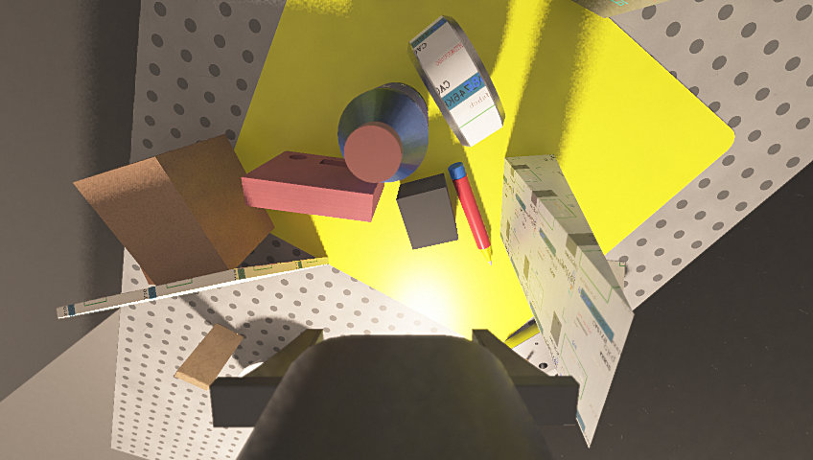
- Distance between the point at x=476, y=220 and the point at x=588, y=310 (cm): 17.2 cm
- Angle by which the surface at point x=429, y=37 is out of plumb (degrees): 32 deg
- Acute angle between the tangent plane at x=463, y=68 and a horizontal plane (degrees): 12 deg
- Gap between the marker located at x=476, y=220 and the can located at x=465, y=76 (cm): 3.0 cm
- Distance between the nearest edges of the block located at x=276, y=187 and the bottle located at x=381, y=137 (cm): 1.5 cm
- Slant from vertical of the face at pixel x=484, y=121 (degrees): 52 deg
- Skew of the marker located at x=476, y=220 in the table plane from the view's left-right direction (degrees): 67 deg
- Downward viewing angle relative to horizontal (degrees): 62 deg
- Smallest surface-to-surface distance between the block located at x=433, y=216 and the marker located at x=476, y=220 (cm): 0.5 cm
